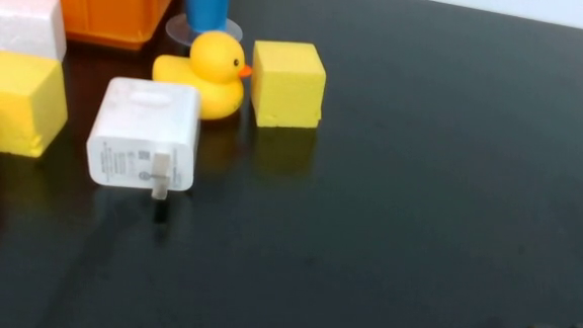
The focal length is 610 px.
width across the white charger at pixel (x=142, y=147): 0.048 m.
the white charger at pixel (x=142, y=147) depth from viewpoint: 0.297 m.
